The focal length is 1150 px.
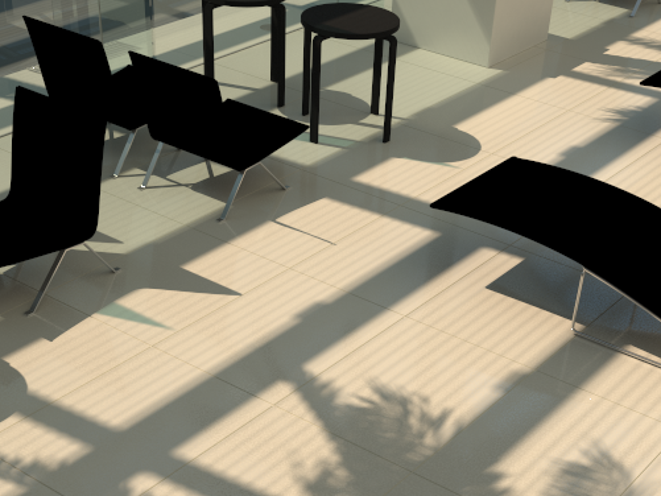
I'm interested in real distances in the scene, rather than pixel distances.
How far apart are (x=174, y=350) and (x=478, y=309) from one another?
67.7 inches

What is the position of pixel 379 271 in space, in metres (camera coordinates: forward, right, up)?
(6.86, 0.28, -0.14)

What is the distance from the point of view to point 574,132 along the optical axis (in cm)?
889

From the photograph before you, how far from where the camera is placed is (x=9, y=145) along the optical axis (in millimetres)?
8228

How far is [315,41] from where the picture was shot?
820 centimetres

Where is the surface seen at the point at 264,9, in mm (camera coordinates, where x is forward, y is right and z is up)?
(10269, -546, 1919)

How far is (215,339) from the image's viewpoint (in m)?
6.11

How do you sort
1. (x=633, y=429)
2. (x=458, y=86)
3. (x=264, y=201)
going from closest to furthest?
(x=633, y=429), (x=264, y=201), (x=458, y=86)

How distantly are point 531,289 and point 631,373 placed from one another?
954 millimetres

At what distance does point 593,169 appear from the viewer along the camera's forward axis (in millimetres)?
8309

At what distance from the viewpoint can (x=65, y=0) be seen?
851 centimetres

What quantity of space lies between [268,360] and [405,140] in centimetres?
309

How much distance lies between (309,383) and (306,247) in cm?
147

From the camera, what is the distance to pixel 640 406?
225 inches

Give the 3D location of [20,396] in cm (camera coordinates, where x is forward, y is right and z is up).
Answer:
(558, -150, -71)

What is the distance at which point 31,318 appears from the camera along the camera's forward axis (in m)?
6.23

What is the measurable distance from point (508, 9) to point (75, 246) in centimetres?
497

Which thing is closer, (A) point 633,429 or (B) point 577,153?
(A) point 633,429

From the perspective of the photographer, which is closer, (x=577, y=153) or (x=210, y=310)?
(x=210, y=310)

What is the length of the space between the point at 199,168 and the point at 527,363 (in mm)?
2978

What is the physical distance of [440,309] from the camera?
6494 mm

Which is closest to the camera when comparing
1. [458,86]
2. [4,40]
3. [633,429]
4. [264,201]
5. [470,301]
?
[633,429]
